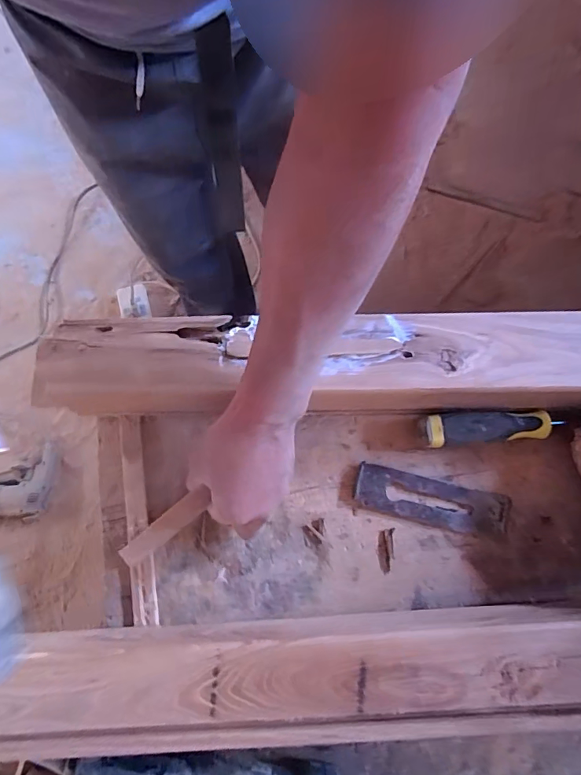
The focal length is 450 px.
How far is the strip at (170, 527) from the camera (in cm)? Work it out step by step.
Endpoints: (124, 562), (209, 492)
True size: about 11.0 cm
Size in pixels = sqrt((209 - 124)^2 + (562 - 492)^2) = 110 px
Distance = focal length * true size / size in pixels = 450 * 11.0 / 110 = 45.0 cm
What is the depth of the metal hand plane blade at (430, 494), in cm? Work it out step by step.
Endpoints: (353, 484), (505, 520)
True size: about 15.7 cm
Size in pixels = sqrt((505 - 353)^2 + (520 - 484)^2) = 156 px
Distance = focal length * true size / size in pixels = 450 * 15.7 / 156 = 45.3 cm
